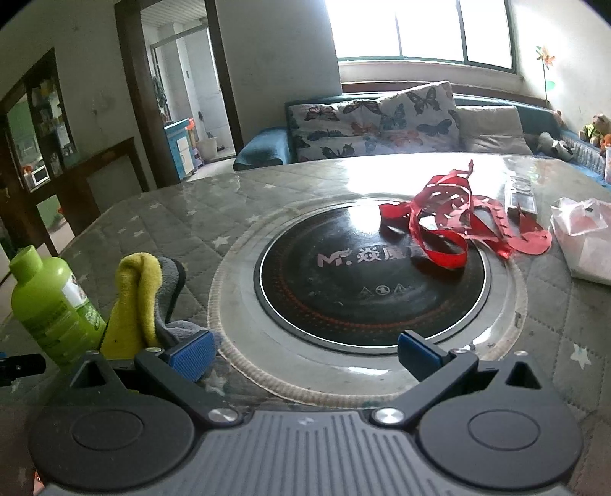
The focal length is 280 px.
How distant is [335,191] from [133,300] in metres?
0.319

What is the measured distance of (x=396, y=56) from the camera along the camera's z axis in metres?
2.046

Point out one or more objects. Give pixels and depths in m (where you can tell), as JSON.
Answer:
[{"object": "white plastic bag", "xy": [584, 237]}, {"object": "grey cloth", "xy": [172, 301], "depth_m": 0.222}, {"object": "round black cooker plate", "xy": [367, 275], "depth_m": 0.254}, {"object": "yellow cloth", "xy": [134, 301], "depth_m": 0.168}]

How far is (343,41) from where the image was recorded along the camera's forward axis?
203.7cm

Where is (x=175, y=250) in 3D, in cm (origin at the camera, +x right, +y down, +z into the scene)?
(-16.6, -1.9, 34.1)

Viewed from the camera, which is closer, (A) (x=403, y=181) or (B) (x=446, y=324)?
(B) (x=446, y=324)

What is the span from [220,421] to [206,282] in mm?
236

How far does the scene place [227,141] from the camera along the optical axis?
3.874m

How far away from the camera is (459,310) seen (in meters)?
0.201

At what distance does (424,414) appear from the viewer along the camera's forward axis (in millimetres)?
53

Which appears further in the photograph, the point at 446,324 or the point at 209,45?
the point at 209,45

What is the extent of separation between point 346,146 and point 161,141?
160.2 cm

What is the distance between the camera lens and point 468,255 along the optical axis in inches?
9.94

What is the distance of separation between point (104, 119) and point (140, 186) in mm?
721

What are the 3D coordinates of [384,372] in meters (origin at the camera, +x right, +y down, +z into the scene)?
(0.051, 0.070, 0.171)

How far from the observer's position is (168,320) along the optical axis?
222mm

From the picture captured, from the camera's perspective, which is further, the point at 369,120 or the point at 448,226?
the point at 369,120

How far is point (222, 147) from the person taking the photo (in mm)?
3864
